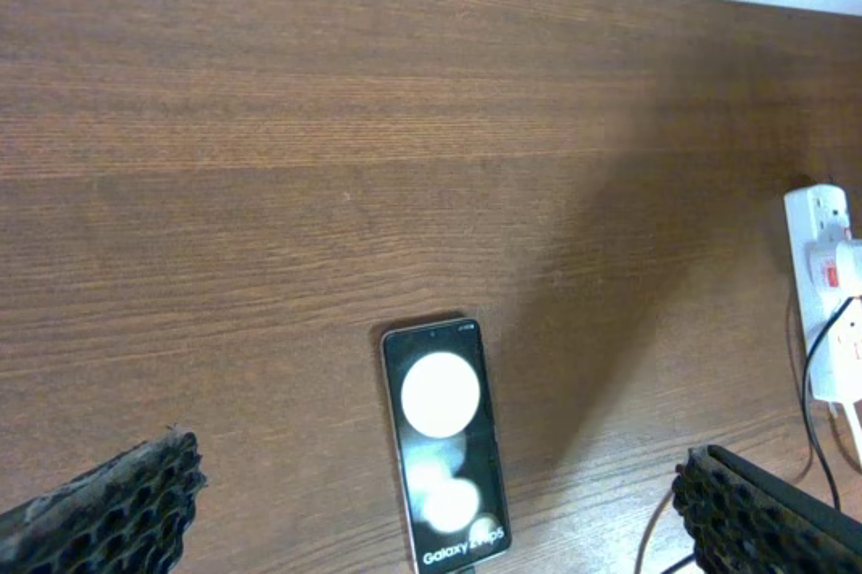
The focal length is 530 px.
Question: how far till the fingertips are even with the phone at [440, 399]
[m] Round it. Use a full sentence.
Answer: Along where the gripper points, the separation between its tips and the phone at [440, 399] is 0.21 m.

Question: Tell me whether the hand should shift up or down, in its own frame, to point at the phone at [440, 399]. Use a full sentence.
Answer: To aim directly at the phone at [440, 399], the end effector must shift, in its own frame, down.

